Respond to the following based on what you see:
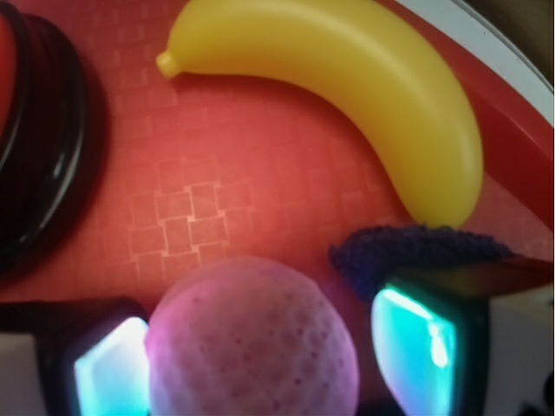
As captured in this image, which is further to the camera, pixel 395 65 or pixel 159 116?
pixel 159 116

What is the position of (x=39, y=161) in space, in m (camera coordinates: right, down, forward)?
(-0.056, -0.013, 0.068)

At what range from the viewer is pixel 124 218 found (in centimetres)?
7.8

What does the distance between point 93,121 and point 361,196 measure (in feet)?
0.266

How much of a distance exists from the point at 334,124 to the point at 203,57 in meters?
0.041

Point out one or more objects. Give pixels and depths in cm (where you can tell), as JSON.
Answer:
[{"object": "smooth yellow plastic banana", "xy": [363, 94], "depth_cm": 6.6}, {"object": "dark blue knitted cloth", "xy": [417, 251]}, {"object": "ball", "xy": [251, 338]}]

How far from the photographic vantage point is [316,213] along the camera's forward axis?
8.1 centimetres

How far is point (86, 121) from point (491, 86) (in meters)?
0.110

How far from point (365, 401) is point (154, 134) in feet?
0.310

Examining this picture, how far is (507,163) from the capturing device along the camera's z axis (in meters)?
0.079

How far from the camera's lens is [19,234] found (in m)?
0.069

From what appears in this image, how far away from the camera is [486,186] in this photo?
0.085 metres

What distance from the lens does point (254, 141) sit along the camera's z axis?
0.083 m

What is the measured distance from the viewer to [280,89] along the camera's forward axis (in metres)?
0.086

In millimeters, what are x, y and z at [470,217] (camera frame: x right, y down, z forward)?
(63, 2, 83)

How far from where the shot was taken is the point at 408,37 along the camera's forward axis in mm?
61

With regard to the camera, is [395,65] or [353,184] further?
[353,184]
